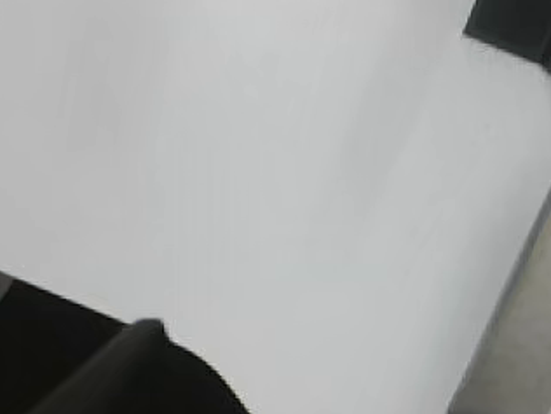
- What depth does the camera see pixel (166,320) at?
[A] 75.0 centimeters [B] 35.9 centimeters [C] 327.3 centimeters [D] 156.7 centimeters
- B
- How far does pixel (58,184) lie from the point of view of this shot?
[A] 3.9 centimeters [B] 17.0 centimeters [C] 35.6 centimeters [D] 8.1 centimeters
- C
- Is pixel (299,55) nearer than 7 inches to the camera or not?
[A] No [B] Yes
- A
